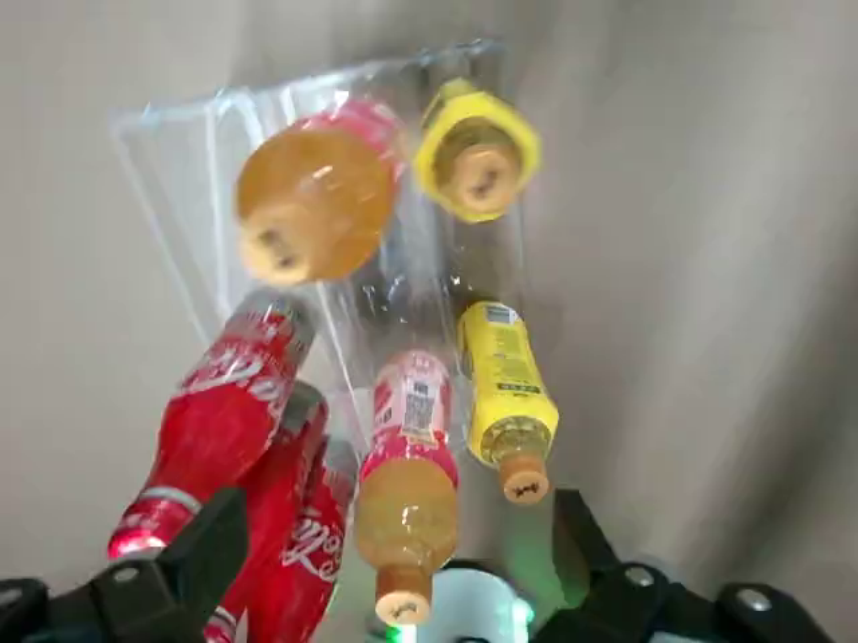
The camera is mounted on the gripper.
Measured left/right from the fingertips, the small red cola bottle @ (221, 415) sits 0.091 metres left.
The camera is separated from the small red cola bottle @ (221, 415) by 0.242 metres.
